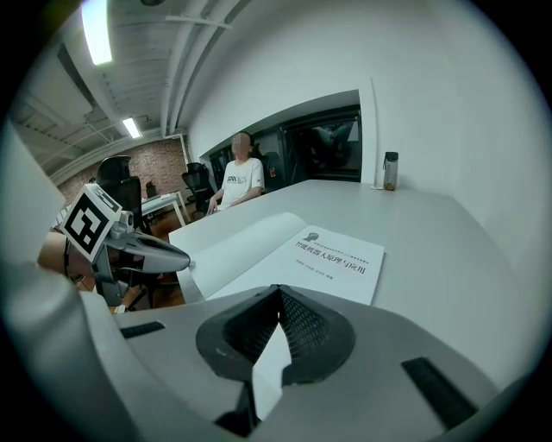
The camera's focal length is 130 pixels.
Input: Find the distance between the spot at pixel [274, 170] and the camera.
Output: Somewhere near 165 centimetres.
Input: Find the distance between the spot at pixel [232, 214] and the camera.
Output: Somewhere near 51 centimetres.
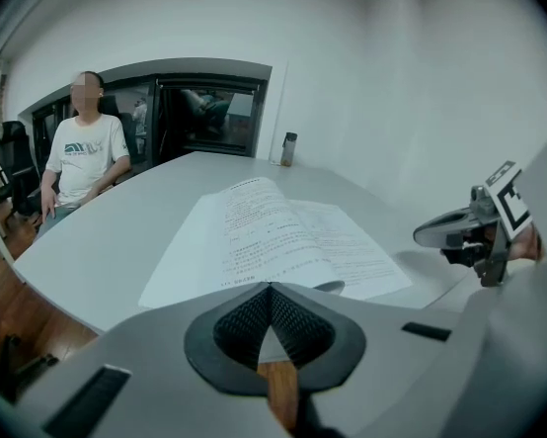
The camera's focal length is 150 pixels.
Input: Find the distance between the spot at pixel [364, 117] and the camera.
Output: Somewhere near 74 centimetres.
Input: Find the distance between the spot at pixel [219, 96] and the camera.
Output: Somewhere near 96 centimetres.
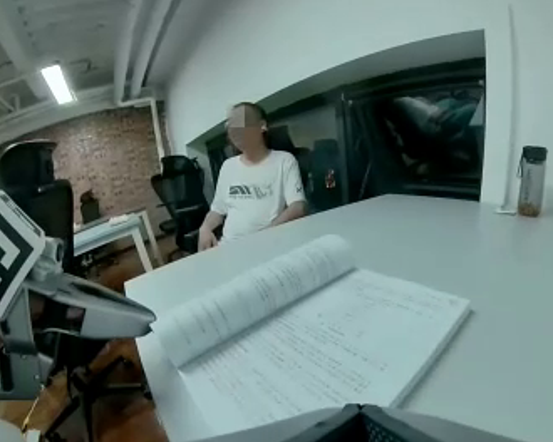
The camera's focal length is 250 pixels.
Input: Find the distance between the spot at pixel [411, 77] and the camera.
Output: Somewhere near 109 centimetres.
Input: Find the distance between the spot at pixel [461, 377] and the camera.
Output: Somewhere near 13 centimetres.
